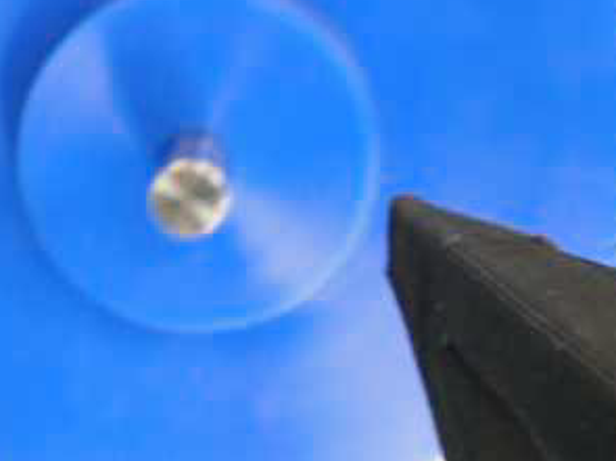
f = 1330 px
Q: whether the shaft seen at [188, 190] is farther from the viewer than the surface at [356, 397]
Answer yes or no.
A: no
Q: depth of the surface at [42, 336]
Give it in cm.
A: about 23.3 cm
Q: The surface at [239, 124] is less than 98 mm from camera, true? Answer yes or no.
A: no
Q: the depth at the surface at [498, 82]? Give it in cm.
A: about 21.8 cm
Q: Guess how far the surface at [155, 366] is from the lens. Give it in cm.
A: about 23.6 cm
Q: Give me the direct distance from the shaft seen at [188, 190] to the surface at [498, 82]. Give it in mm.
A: about 56 mm
